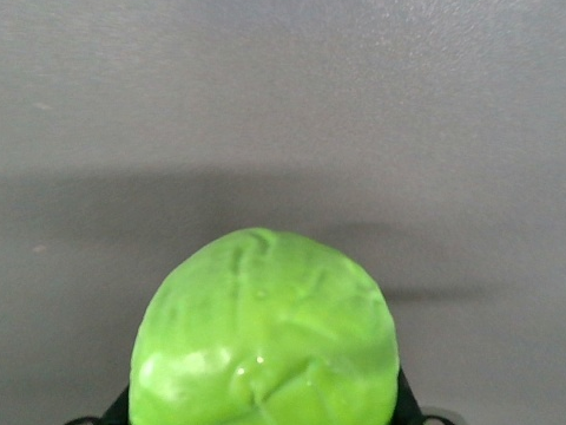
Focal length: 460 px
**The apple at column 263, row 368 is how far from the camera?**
9.2 centimeters

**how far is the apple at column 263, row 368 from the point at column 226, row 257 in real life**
3.0 centimeters

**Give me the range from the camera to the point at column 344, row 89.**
17.7 centimeters

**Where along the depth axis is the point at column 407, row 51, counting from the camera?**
17.2 centimeters

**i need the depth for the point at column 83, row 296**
20.7 centimeters

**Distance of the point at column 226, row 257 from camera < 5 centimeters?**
no

